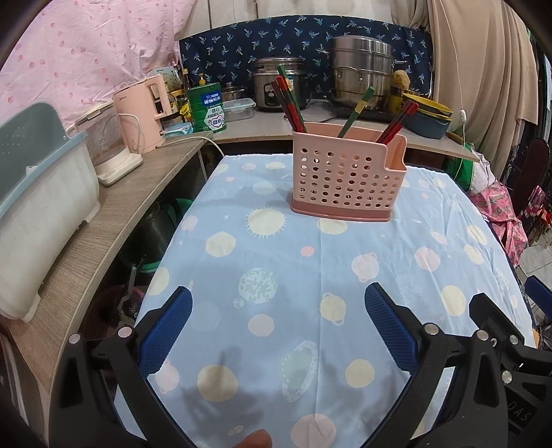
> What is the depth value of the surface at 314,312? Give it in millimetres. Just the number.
238
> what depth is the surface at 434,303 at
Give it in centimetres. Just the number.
21.9
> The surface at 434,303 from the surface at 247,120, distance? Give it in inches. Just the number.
33.6
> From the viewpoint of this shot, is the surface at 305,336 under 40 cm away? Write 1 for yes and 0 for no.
1
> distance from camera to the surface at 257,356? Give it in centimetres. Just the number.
20.1
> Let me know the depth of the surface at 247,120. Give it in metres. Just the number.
0.792
